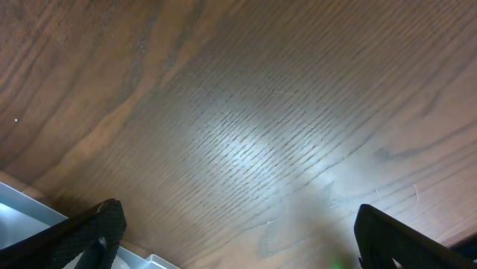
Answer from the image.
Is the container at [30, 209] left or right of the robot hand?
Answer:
Left
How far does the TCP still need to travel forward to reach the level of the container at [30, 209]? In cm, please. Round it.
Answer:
11 cm
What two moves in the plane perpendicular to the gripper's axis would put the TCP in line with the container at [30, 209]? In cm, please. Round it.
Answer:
20 cm left, 9 cm down
